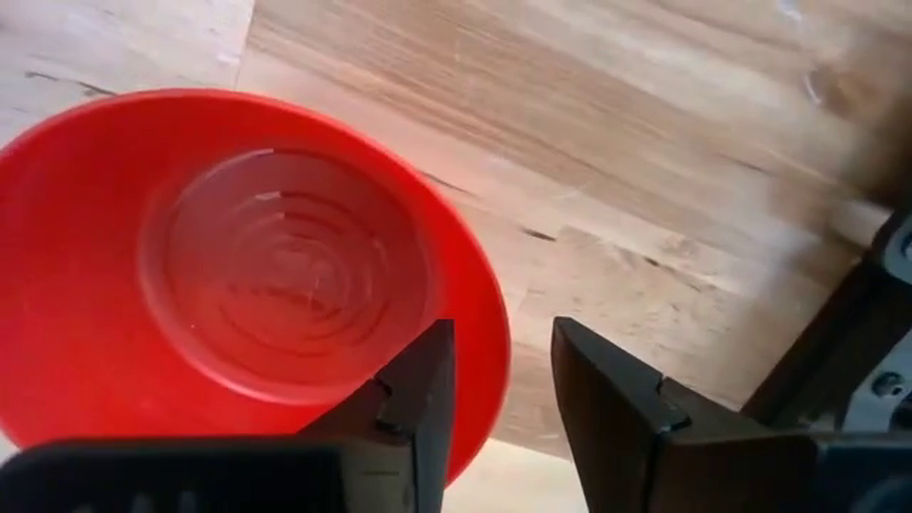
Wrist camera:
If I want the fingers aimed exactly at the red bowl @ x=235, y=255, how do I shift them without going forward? Just 3 inches to the left and 0 inches up.
